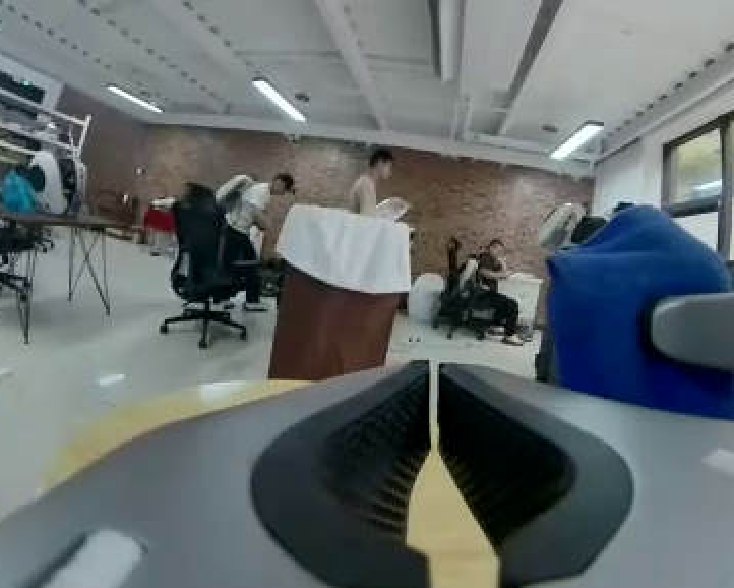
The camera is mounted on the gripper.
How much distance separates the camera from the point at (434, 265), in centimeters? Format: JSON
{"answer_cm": 419.2}

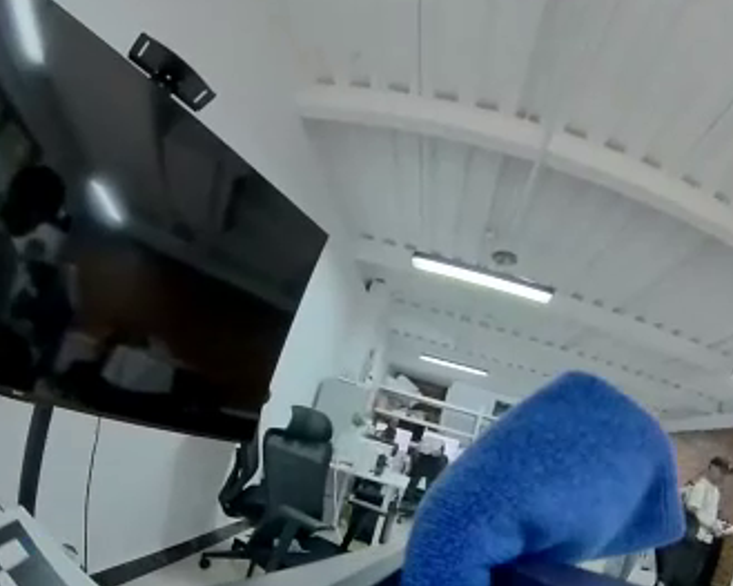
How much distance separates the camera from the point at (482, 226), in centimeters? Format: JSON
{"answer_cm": 265.3}

